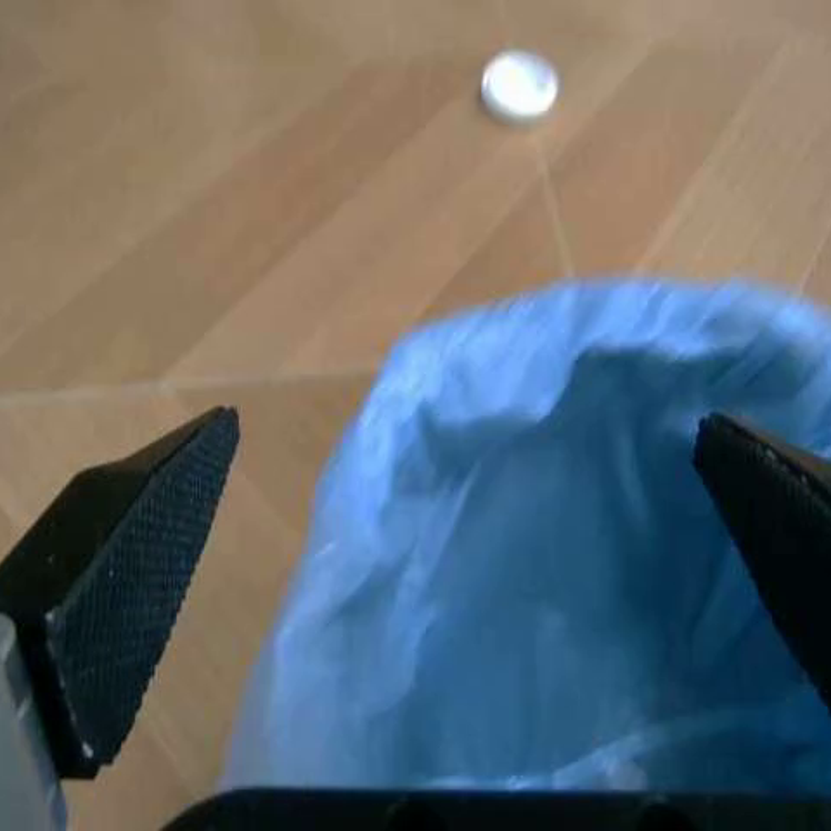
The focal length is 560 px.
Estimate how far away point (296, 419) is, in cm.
50.7
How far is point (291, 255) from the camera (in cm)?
60.1
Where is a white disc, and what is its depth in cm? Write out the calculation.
Position in the image: (518, 83)
Edge pixels: (482, 81), (558, 91)
Size in pixels = sqrt((558 - 482)^2 + (91 - 81)^2) = 77 px
True size ≈ 10.1 cm
Distance = focal length * true size / size in pixels = 560 * 10.1 / 77 = 73.5 cm
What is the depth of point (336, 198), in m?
0.643
